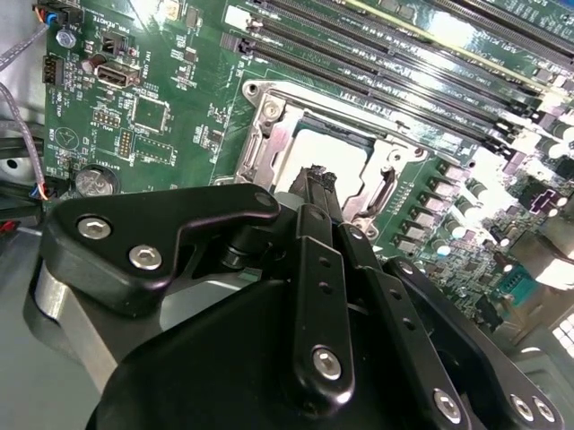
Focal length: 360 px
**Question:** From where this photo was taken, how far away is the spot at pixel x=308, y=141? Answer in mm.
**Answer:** It's 179 mm away.

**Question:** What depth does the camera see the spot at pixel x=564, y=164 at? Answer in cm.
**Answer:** Depth: 19.2 cm.

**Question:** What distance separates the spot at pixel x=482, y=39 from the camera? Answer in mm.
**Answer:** 161 mm, roughly.

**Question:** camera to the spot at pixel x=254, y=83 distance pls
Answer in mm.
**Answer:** Close to 171 mm.

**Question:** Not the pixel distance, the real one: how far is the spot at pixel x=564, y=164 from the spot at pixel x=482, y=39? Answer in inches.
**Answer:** About 3.4 in apart.

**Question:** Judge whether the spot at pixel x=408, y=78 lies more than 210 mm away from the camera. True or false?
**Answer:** False.

